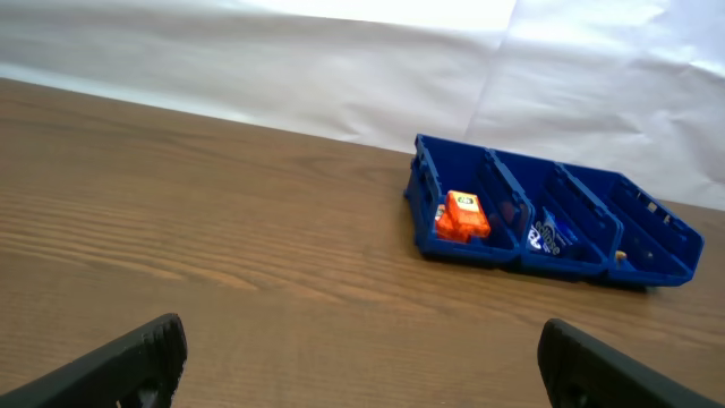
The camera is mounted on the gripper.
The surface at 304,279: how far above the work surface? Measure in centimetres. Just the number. 0.0
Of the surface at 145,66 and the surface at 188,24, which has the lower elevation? surface at 145,66
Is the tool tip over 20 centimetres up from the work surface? Nope
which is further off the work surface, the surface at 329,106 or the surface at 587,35 surface at 587,35
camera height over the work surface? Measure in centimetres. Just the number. 24.3
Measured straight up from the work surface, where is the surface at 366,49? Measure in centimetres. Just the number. 15.1
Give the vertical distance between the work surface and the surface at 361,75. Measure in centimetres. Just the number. 11.2
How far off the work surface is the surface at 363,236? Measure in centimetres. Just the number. 0.0
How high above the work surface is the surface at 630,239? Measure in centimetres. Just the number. 3.5
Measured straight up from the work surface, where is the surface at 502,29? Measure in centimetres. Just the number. 21.7
